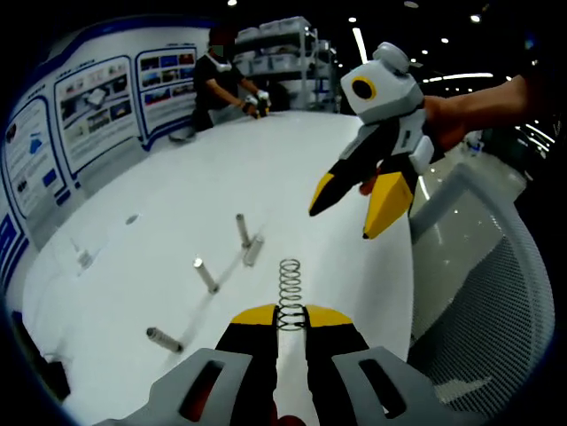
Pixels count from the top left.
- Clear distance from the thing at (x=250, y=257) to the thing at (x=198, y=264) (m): 0.053
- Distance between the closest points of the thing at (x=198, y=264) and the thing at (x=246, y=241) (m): 0.076
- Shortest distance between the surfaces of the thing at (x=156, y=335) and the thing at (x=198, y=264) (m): 0.080
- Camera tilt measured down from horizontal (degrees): 37
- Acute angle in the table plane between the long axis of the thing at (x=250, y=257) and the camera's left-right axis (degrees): 73
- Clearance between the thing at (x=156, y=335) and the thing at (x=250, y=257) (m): 0.143
